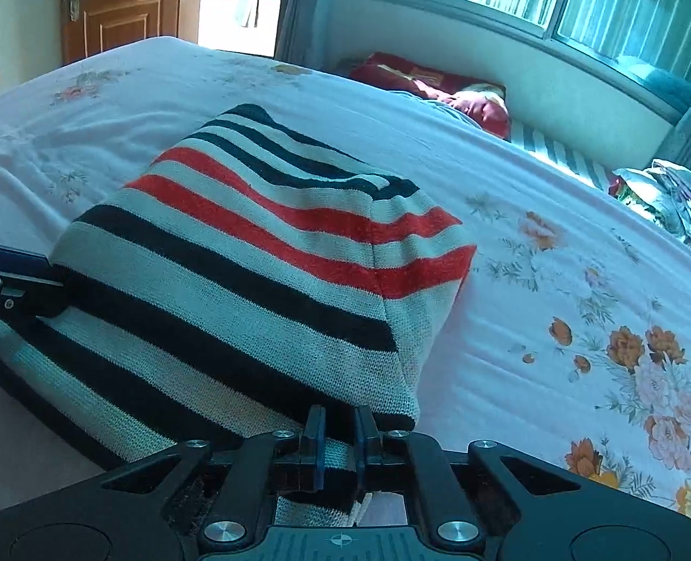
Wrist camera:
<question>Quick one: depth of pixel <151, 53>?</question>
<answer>around 54.4 centimeters</answer>
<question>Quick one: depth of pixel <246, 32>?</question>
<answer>around 302.6 centimeters</answer>
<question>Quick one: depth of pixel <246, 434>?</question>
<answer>around 14.3 centimeters</answer>
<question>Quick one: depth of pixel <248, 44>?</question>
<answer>around 276.0 centimeters</answer>
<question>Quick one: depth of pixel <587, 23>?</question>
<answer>around 132.2 centimeters</answer>
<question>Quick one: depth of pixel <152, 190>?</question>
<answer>around 21.3 centimeters</answer>
